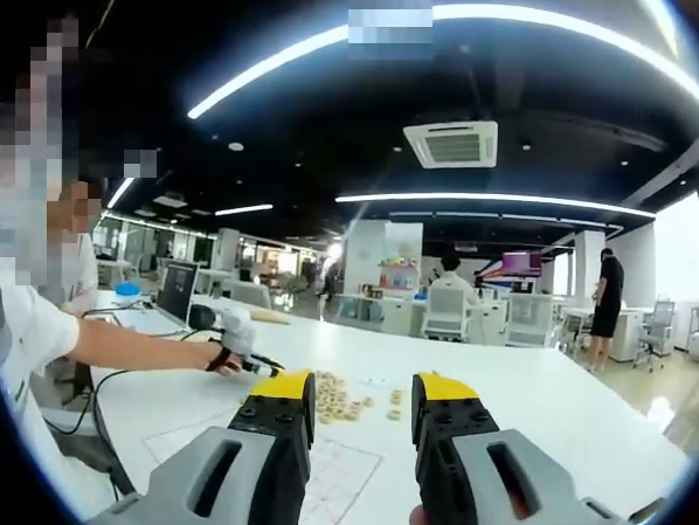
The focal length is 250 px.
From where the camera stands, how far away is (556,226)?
4483 millimetres

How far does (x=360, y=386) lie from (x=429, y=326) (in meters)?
2.517

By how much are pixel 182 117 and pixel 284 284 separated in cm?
359.5

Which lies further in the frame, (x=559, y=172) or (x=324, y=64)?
(x=559, y=172)

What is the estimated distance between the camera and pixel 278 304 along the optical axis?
465.9 cm

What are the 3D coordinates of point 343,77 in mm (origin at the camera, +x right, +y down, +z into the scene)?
(-91, -1830, 1929)

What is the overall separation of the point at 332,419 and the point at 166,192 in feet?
19.363

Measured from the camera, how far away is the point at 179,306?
75.5 centimetres

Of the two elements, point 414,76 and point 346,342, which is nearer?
point 346,342

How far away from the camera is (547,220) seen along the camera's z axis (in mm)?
4385

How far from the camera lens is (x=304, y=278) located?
486.4 cm

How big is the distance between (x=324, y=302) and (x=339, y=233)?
147.9 centimetres

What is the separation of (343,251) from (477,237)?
3.181 m

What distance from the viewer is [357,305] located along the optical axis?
14.097 feet

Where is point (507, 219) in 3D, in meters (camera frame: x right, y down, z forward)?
(3.761, -1.040, 4.911)

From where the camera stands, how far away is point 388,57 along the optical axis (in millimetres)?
1618

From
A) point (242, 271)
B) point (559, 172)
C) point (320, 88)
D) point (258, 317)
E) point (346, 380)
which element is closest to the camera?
point (346, 380)

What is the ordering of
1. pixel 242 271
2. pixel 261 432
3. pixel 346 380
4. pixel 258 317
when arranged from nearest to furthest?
1. pixel 261 432
2. pixel 346 380
3. pixel 258 317
4. pixel 242 271

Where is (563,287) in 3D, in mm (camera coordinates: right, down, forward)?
(5120, 600, 4191)

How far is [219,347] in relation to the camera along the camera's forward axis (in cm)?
45.0

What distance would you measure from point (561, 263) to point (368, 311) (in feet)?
16.341

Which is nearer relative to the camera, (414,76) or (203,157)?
(414,76)

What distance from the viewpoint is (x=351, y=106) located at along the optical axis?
2351 mm
